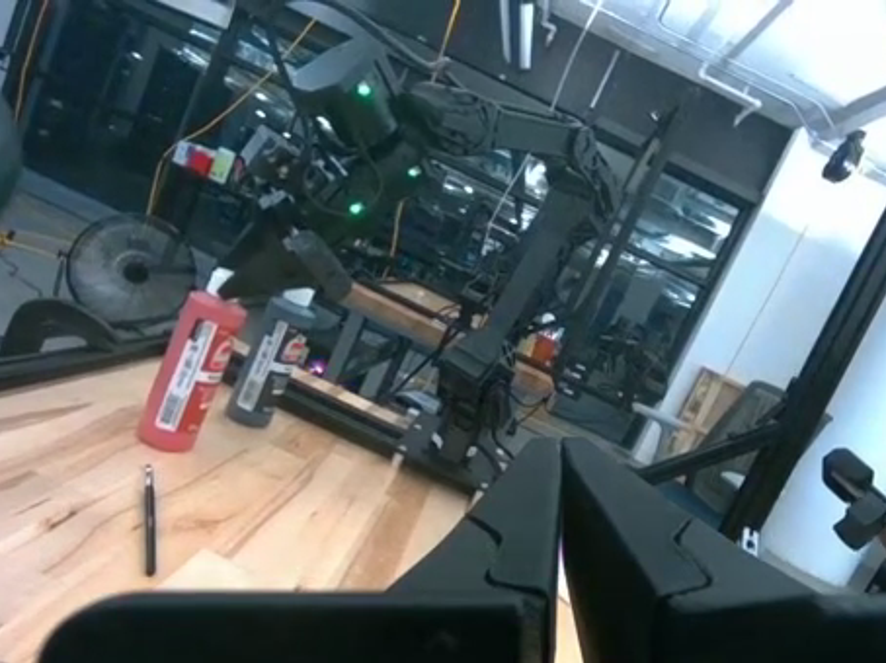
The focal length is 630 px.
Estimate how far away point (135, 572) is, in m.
0.39
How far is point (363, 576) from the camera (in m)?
0.50
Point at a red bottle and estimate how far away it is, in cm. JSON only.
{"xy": [209, 320], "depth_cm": 53.3}
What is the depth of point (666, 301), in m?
4.32
